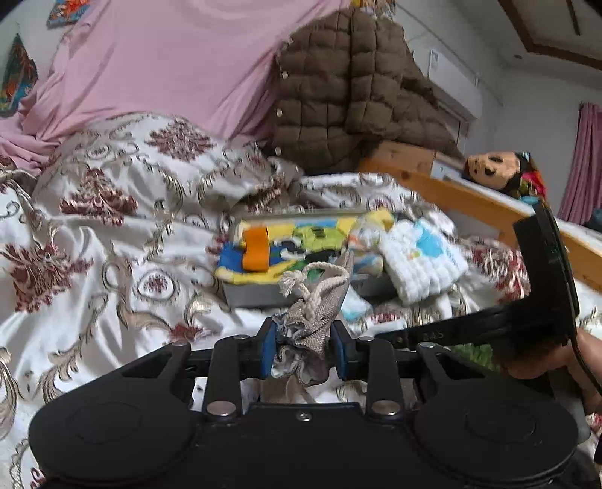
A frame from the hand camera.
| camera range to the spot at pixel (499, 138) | 218.8 cm |
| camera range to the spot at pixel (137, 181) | 46.1 cm |
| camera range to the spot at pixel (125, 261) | 37.0 cm |
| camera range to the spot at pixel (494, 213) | 49.5 cm |
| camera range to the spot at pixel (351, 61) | 71.5 cm |
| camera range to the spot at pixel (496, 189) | 61.1 cm |
